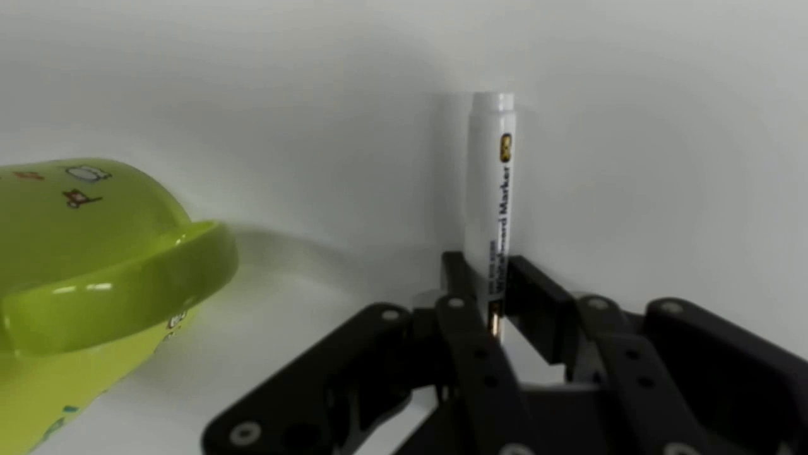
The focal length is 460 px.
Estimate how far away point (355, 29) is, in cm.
15.7
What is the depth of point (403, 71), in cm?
15.9
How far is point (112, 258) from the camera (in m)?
0.14
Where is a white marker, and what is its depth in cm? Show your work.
Pixel: (492, 119)
Endpoints: (484, 311), (493, 92)
Size in pixels = sqrt((493 - 484)**2 + (311 - 92)**2) = 219 px
Physical size ~ 7.2 cm
Depth = focal length * physical size / size in pixels = 460 * 7.2 / 219 = 15.1 cm
